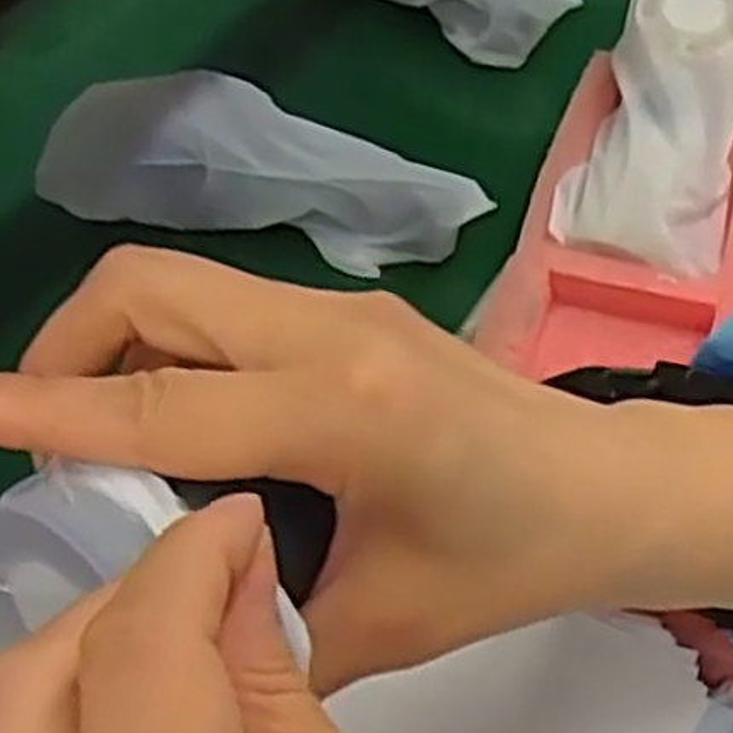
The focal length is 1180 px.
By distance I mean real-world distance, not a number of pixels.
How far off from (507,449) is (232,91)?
0.354 m

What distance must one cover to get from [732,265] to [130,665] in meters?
0.392

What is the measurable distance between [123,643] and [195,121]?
1.305 feet

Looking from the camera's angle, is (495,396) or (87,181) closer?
(495,396)

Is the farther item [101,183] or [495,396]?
[101,183]

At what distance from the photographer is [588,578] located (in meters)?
0.251

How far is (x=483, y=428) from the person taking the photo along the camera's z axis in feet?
0.782

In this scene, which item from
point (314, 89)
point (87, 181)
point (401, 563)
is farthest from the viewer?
point (314, 89)

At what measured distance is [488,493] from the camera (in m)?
0.235

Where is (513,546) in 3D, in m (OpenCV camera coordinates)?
(0.030, 0.037, 0.240)

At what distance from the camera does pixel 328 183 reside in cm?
52.3

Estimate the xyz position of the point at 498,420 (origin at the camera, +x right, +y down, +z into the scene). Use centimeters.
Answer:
(2.7, 1.1, 24.3)

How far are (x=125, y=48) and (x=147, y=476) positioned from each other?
0.593 metres

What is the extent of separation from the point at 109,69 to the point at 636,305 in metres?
0.414

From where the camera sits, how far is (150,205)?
0.545 meters

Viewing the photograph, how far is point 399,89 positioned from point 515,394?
0.449 metres

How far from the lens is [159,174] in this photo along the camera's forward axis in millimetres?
534

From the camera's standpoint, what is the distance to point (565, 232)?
50.3 centimetres

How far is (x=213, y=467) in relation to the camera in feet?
0.739

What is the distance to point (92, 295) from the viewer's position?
23.9 cm

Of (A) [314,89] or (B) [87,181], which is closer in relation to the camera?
(B) [87,181]

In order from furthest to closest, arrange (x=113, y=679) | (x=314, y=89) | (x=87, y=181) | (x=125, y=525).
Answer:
(x=314, y=89), (x=87, y=181), (x=125, y=525), (x=113, y=679)

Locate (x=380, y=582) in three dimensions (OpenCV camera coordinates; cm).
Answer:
(0.3, 4.4, 24.0)
